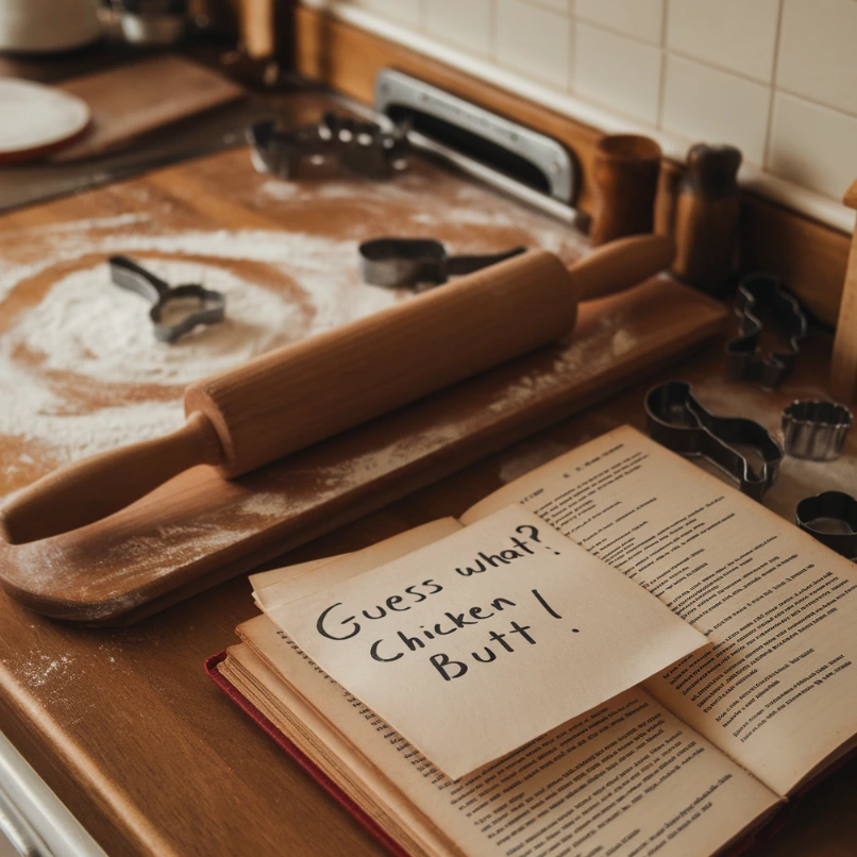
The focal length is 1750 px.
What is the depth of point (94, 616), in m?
0.866
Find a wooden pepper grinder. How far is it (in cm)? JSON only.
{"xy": [707, 217], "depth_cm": 106.7}
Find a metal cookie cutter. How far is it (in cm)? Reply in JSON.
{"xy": [419, 262], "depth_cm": 109.5}
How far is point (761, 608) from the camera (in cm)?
84.8
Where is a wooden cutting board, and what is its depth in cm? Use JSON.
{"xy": [144, 100], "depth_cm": 133.1}
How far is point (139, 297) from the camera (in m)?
1.106
